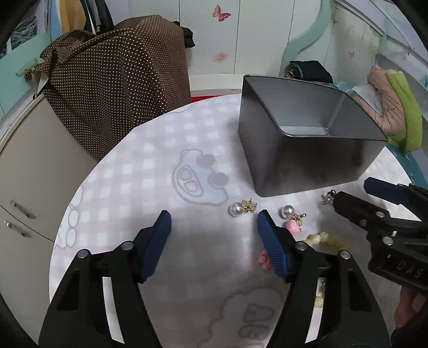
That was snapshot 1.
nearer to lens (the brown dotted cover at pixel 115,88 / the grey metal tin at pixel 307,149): grey metal tin
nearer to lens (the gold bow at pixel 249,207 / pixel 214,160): gold bow at pixel 249,207
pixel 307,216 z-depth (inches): 4.8
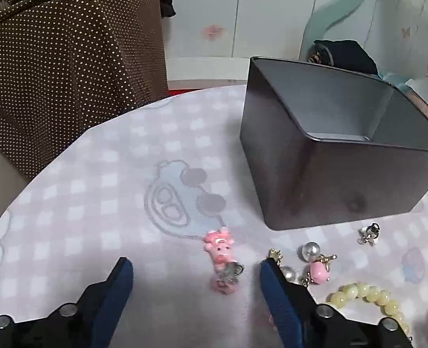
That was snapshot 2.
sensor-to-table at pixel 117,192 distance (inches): 6.0
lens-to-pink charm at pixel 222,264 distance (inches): 4.8
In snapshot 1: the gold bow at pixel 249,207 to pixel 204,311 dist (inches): 3.5
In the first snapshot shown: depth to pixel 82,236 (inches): 4.2
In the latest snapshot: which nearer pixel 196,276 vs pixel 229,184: pixel 196,276
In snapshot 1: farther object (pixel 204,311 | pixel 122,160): pixel 122,160
